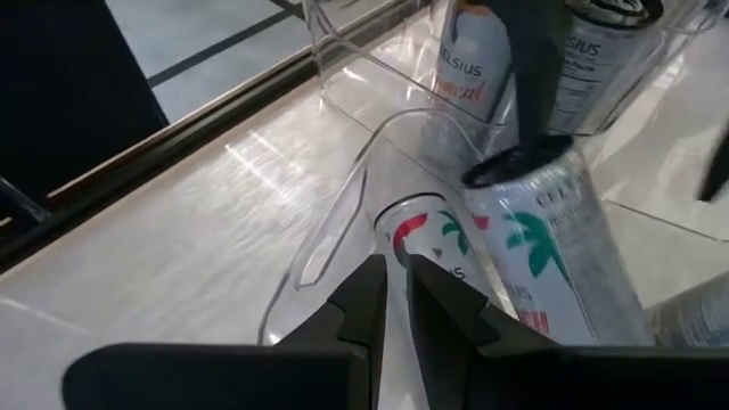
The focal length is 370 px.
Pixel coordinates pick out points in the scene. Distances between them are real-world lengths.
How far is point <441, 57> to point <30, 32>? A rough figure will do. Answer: 74cm
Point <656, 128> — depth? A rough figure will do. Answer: 35cm
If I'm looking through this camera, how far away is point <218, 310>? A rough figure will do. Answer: 24cm
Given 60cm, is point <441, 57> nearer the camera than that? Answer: yes
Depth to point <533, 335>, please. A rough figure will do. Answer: 6cm
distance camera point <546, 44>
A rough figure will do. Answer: 14cm
